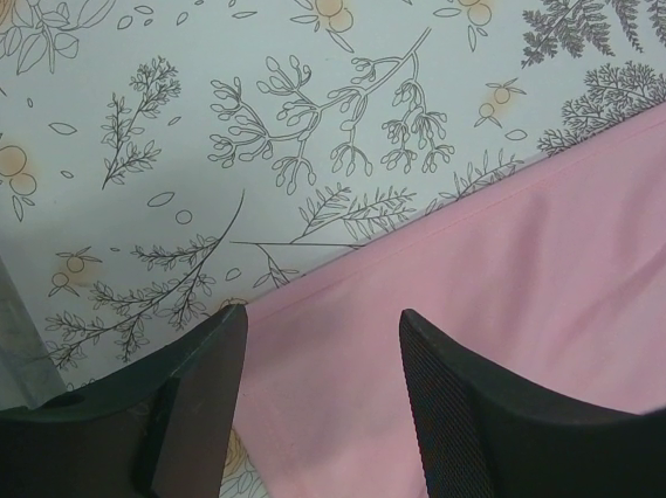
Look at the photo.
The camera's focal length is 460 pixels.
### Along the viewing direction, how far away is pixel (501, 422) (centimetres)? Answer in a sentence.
Pixel (501, 422) is at a depth of 6.3 cm.

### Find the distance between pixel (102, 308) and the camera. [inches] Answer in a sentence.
Pixel (102, 308) appears at a camera distance of 7.3 in.

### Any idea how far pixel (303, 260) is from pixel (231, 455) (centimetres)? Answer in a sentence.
Pixel (303, 260) and pixel (231, 455) sit about 9.2 cm from each other.

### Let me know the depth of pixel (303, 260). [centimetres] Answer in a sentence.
Pixel (303, 260) is at a depth of 19.2 cm.

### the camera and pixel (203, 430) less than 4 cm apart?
no

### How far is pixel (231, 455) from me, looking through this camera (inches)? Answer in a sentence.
The z-distance from the camera to pixel (231, 455) is 7.8 in.

